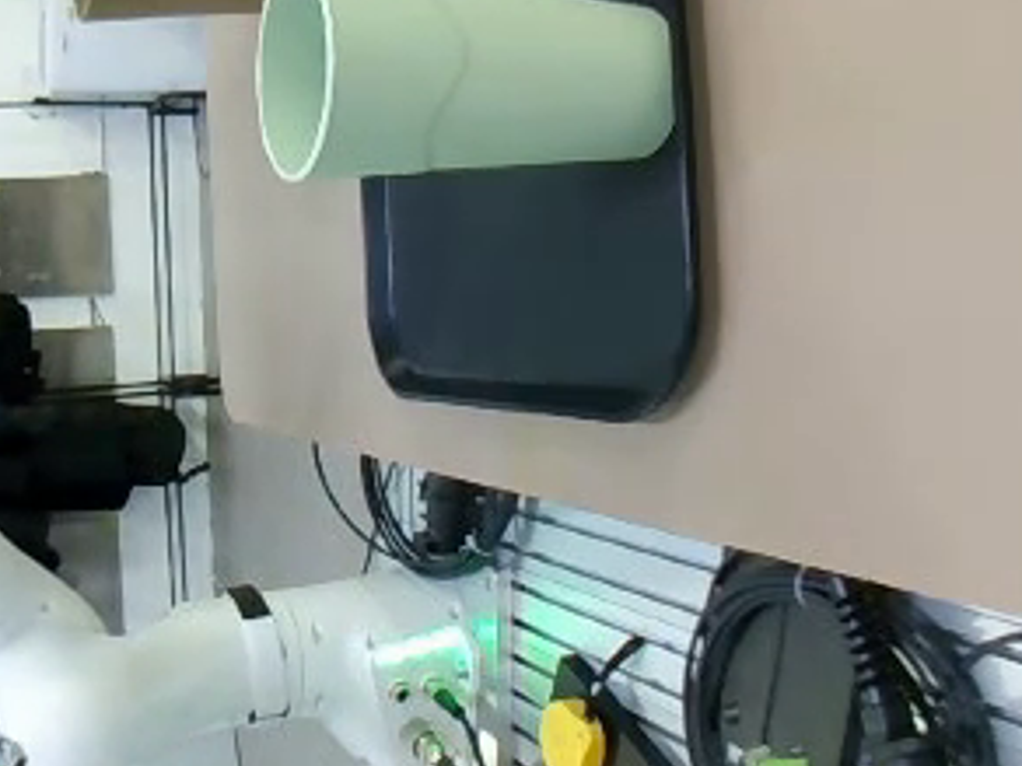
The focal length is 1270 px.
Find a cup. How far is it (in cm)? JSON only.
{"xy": [397, 68], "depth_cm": 44.1}
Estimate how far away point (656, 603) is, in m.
0.80
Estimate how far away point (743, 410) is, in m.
0.48
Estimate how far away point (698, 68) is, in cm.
48.4
